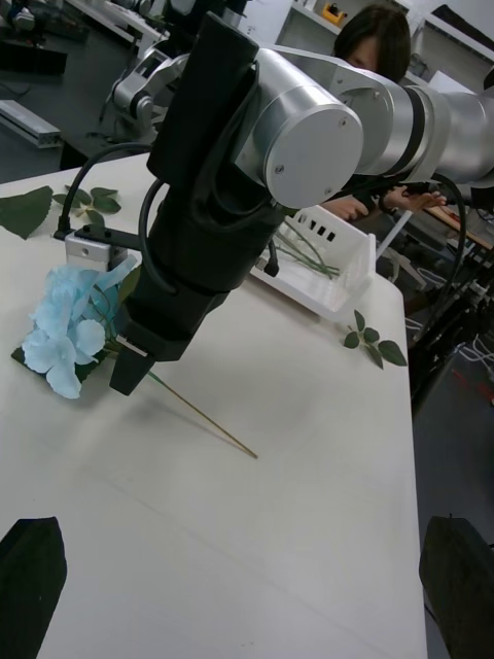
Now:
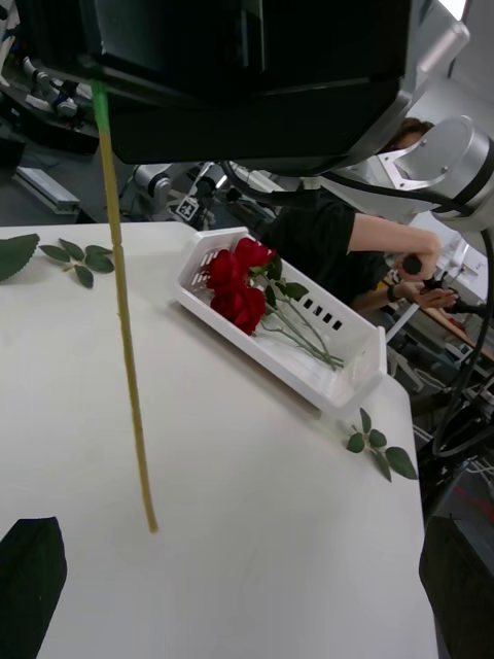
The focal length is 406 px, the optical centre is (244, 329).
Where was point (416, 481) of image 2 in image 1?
[405, 367]
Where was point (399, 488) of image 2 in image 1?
[390, 374]
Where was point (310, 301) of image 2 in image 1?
[304, 216]
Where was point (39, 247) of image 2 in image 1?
[53, 198]
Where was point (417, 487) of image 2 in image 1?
[406, 372]
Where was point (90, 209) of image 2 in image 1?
[73, 139]
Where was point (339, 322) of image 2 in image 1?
[332, 234]
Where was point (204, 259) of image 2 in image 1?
hidden
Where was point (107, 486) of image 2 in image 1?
[153, 389]
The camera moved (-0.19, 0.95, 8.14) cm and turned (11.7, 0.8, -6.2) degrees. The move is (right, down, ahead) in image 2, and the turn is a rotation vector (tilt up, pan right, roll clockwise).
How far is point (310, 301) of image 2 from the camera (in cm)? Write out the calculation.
Match in image 1: (304, 216)
Lens distortion: small
Corrected for the turn = (304, 216) rotated by (-11.7, -0.8, 6.2) degrees = (303, 308)
Disparity in x = 303 - 310 = -7 px, too small to triangulate
Depth by eye ≈ 83.8 cm
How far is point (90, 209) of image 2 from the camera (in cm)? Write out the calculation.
Match in image 1: (73, 139)
Lens distortion: small
Corrected for the turn = (73, 139) rotated by (-11.7, -0.8, 6.2) degrees = (95, 216)
Disparity in y = 216 - 209 = 7 px, too small to triangulate
Depth by eye ≈ 235.9 cm
